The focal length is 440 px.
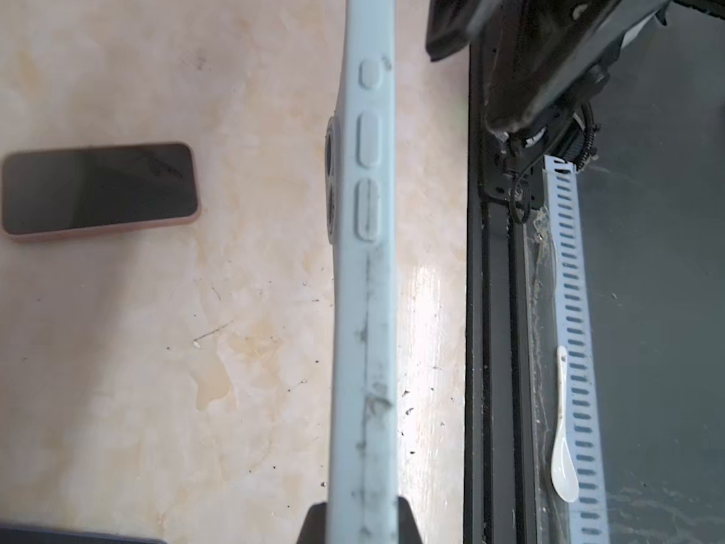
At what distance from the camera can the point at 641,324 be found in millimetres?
460

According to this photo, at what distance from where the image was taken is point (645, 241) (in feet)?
1.639

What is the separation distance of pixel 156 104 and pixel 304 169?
5.92 inches

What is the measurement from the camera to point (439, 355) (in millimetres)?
398

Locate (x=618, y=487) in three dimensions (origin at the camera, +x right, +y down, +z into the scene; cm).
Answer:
(22.7, 17.9, 39.4)

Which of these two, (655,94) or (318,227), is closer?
(318,227)

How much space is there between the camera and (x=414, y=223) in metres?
0.438

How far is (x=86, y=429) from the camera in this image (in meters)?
0.312

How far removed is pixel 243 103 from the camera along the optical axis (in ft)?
1.431

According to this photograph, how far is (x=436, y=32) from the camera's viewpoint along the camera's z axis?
0.365 feet

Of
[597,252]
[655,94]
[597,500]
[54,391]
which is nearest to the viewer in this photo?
[54,391]

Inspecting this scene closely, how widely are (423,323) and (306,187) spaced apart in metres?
0.163

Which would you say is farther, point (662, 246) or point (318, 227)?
point (662, 246)

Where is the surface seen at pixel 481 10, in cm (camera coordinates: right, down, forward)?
(2.8, -5.8, 10.5)

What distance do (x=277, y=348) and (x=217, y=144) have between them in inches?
7.54

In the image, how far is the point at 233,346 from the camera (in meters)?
0.356

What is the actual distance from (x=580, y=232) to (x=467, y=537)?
1.018 ft

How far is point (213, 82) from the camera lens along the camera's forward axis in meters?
0.435

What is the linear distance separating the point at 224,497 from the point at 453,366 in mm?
214

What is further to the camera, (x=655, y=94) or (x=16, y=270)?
(x=655, y=94)

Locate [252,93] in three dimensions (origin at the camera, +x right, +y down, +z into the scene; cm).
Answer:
(-11.1, -16.8, 44.2)

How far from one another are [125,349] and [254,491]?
0.467ft

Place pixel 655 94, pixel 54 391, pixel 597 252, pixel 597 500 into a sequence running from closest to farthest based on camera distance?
pixel 54 391
pixel 597 500
pixel 597 252
pixel 655 94
